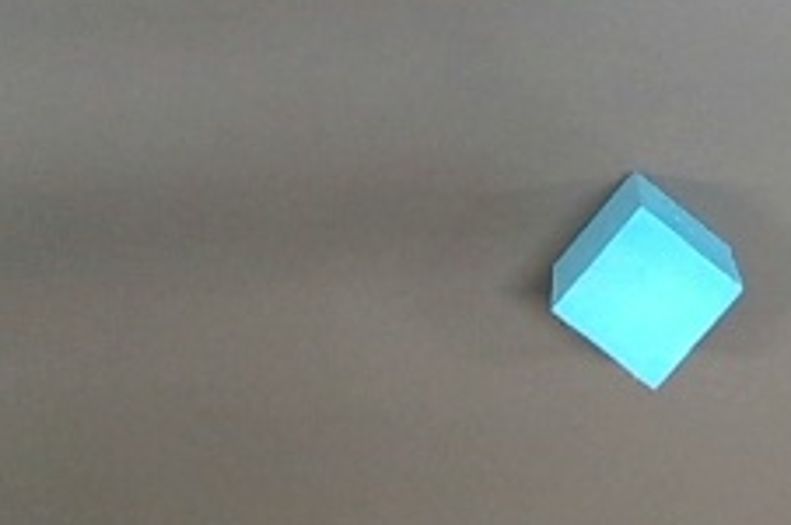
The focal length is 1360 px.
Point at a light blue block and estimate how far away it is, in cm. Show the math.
Pixel: (642, 281)
Edge pixels: (594, 342), (695, 221)
Span in pixels = sqrt((695 - 594)^2 + (342 - 221)^2) = 158 px
Physical span: about 6.8 cm
Distance = focal length * physical span / span in pixels = 1360 * 6.8 / 158 = 58.5 cm
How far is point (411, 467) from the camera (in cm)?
65.4
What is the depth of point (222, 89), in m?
0.619
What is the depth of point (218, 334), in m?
0.641
